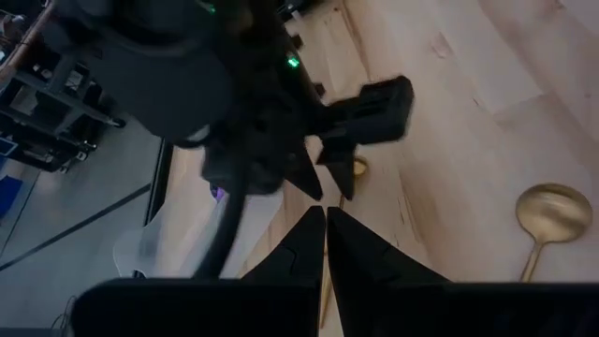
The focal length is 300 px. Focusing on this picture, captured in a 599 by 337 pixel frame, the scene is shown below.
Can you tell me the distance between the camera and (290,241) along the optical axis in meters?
0.076

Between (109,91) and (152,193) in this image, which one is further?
(152,193)

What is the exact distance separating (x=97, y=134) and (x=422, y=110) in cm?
414.2

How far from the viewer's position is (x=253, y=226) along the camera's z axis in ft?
1.238

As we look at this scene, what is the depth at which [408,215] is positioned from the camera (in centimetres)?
27.5

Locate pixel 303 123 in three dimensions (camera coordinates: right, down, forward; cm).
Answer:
(0.2, -3.4, 21.5)

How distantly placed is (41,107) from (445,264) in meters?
4.219

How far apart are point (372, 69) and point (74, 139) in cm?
396.0

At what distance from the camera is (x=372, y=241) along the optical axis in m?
0.077

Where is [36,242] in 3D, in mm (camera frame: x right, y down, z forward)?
(-2784, 752, 3155)

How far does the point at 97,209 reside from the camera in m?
2.693

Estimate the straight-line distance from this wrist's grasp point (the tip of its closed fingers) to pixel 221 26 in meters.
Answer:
0.089

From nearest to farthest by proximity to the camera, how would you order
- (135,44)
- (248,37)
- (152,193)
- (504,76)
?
(135,44) → (248,37) → (504,76) → (152,193)

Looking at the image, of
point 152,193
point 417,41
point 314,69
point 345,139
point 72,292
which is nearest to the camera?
point 345,139

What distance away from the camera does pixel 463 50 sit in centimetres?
31.6

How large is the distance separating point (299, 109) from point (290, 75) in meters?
0.024

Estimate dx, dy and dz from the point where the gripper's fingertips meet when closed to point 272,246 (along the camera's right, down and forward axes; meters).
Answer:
(-0.043, 0.067, 0.237)

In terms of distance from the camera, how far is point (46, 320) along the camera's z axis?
2.328 metres

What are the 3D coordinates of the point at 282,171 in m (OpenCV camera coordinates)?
(-0.012, 0.000, 0.184)

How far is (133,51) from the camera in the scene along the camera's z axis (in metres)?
0.118

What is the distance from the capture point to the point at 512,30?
294 mm

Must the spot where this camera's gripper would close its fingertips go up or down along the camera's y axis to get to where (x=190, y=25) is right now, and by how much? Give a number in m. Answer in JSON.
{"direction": "up", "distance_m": 0.074}

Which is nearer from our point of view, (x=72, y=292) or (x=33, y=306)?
(x=72, y=292)

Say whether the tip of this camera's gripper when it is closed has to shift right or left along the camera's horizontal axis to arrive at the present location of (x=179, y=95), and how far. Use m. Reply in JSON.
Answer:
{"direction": "left", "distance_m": 0.063}

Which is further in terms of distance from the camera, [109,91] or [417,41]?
[417,41]

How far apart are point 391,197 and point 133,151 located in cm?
304.1

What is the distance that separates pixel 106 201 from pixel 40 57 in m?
1.663
